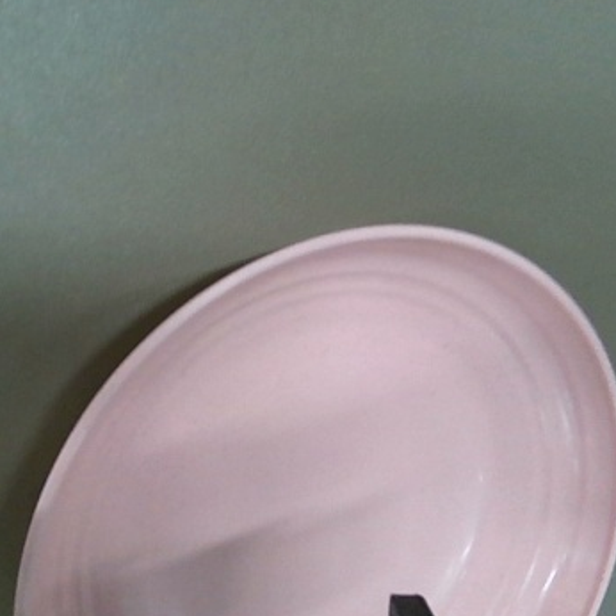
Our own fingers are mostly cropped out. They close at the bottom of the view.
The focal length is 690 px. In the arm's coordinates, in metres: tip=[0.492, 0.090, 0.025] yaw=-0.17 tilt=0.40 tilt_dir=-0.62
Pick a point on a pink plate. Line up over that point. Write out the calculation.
Pink plate: pixel (376, 417)
Where the gripper would land: (152, 547)
Error right in the image ≈ 0.073 m
Error up in the image ≈ 0.027 m
Image right, in the arm's axes = (cos(yaw), sin(yaw)) = (cos(-0.17), sin(-0.17)) = (0.986, -0.169)
Image up, in the arm's axes = (-sin(yaw), cos(yaw)) = (0.169, 0.986)
Move = error right * image right + error up * image up = 0.073 * (0.986, -0.169) + 0.027 * (0.169, 0.986) = (0.077, 0.014) m
Goal = tip + move = (0.492, 0.090) + (0.077, 0.014) = (0.569, 0.104) m
Distance to move = sqrt(0.077^2 + 0.014^2) = 0.078 m
Lined up to begin with (within 0.02 m)? 0.078 >= 0.02, so no
